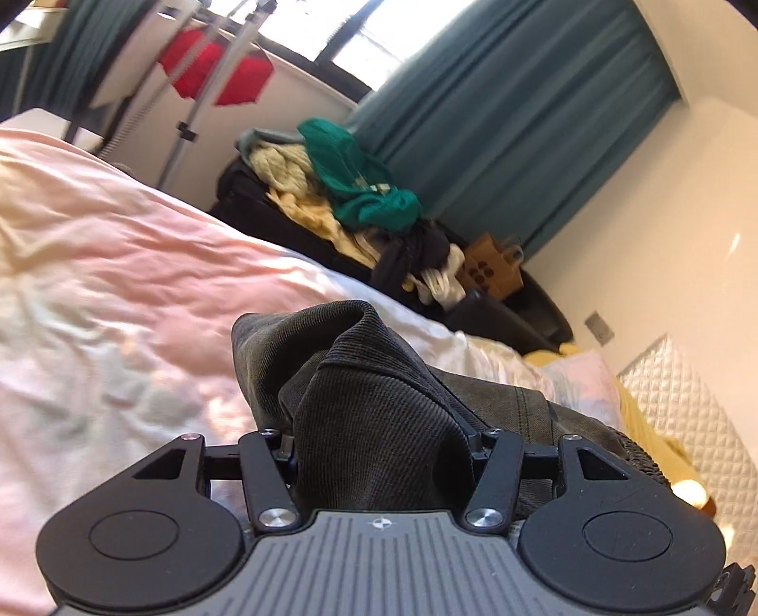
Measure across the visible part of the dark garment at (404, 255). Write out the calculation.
True span ≈ 17.9 cm
Opposite edges: (392, 237), (420, 277)
Span in pixels = √((420 − 392)² + (277 − 237)²) = 49 px
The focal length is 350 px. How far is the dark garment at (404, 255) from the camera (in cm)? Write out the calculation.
Distance from the camera = focal length × true span / span in pixels = 350 × 17.9 / 49 = 127.9 cm
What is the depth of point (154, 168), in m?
1.076
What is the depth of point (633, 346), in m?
1.309
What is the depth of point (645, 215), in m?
1.412
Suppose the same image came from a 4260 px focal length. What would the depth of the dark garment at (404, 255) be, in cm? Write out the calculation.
Distance from the camera = focal length × true span / span in pixels = 4260 × 17.9 / 49 = 1556.2 cm
